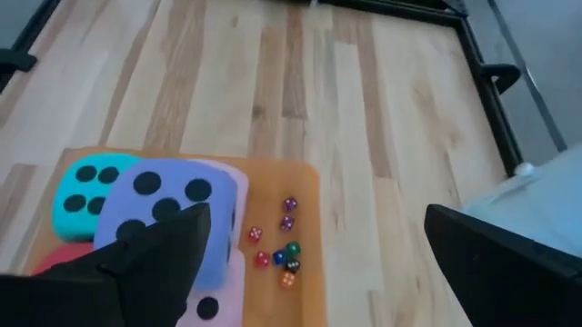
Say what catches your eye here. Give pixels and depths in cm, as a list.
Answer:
- teal die (78,204): 25.4 cm
- purple die (172,188): 19.2 cm

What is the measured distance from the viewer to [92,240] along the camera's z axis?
0.255 m

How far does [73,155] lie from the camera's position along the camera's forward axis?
356 mm

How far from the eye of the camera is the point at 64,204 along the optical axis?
0.827 ft

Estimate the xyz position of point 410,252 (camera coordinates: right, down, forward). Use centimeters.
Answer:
(15.0, 11.2, 37.3)

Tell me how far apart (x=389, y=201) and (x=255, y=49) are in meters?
0.324

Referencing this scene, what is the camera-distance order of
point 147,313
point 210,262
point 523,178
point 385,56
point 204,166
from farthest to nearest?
1. point 385,56
2. point 523,178
3. point 204,166
4. point 210,262
5. point 147,313

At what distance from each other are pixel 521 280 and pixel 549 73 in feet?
9.182

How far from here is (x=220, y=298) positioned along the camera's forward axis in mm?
241

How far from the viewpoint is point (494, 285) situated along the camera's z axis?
75 mm

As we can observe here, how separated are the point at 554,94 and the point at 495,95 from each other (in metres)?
2.088

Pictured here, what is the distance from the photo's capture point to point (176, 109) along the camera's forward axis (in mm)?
411

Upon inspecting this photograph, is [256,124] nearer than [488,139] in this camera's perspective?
Yes

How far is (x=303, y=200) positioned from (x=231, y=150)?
117 millimetres

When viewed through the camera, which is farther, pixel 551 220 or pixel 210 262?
pixel 551 220

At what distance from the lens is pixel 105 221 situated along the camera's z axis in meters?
0.177

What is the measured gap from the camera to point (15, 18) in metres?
0.436

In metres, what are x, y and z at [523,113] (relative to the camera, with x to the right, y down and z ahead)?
(1.462, -0.321, 1.847)
